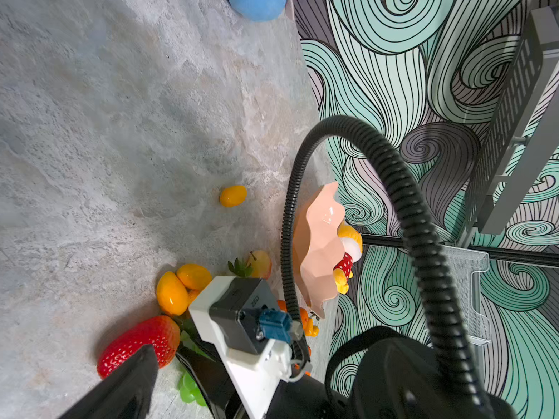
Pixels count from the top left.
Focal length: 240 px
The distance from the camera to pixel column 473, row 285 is 79.4 cm.
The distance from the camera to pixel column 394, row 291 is 90.6 cm.
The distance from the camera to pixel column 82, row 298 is 16.2 cm.
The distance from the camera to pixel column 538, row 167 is 43.6 cm.
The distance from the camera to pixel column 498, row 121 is 49.2 cm.
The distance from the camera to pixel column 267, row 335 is 14.2 cm.
